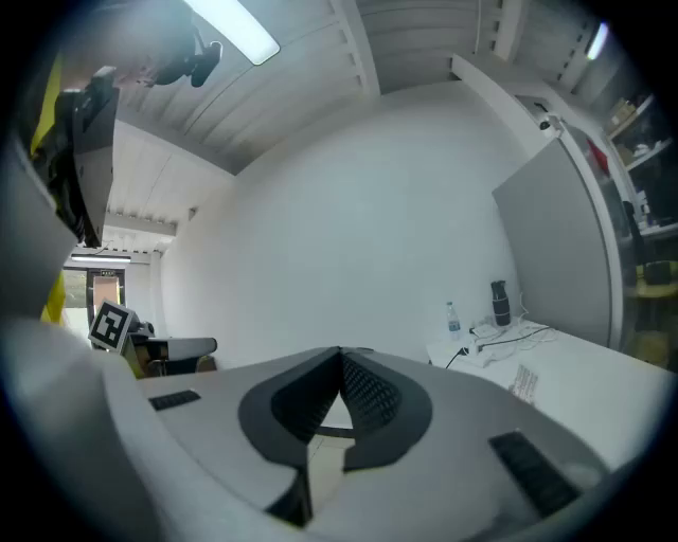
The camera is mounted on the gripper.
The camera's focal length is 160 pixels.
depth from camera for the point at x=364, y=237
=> 97.7 centimetres, roughly.
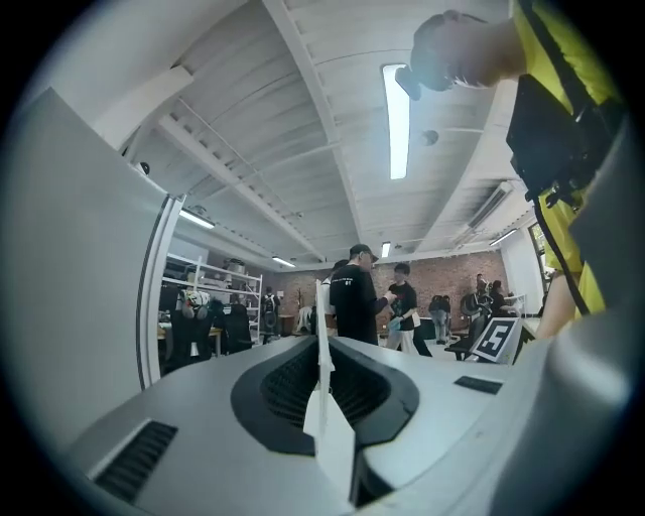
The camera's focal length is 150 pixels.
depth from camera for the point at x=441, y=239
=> 413.4 centimetres, roughly.
